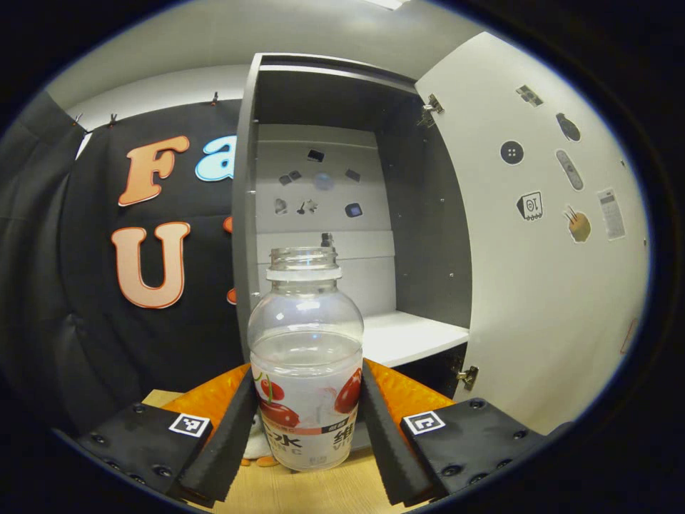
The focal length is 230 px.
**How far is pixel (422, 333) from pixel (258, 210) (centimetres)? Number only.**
46.8

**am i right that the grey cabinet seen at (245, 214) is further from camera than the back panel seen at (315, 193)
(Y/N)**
N.

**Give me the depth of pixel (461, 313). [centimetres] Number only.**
37.2

